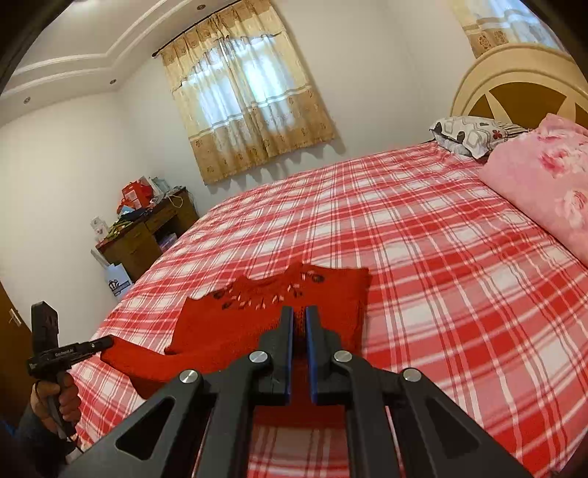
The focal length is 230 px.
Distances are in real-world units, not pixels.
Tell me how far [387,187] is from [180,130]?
2413 mm

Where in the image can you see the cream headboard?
[514,73]

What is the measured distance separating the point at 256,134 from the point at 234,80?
0.645 meters

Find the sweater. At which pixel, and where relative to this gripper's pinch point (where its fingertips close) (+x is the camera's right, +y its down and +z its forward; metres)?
(257, 315), offset (-0.074, 0.079, 0.273)

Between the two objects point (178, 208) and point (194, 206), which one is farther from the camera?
point (194, 206)

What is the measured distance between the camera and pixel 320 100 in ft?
5.703

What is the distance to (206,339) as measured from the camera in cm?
37.1

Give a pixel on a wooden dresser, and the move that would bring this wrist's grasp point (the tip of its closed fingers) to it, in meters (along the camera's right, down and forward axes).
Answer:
(146, 234), offset (-1.416, -0.209, 1.665)

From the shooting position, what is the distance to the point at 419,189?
1.997ft

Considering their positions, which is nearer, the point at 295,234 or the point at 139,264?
the point at 295,234

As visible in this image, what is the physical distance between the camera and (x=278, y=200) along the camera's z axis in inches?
39.49

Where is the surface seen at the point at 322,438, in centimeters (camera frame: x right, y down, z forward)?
(2.8, 20.1, 18.3)

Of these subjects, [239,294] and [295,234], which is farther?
[295,234]

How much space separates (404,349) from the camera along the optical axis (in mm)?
244

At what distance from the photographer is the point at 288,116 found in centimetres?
184.6

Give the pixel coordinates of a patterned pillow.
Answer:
(466, 136)

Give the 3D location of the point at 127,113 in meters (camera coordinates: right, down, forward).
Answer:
(-2.249, -1.858, 1.918)

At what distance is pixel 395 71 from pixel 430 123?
1.982ft

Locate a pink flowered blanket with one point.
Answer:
(544, 183)

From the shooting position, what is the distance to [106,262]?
1.700 metres

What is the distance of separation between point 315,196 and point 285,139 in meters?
1.402

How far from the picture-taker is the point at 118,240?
156.1 centimetres
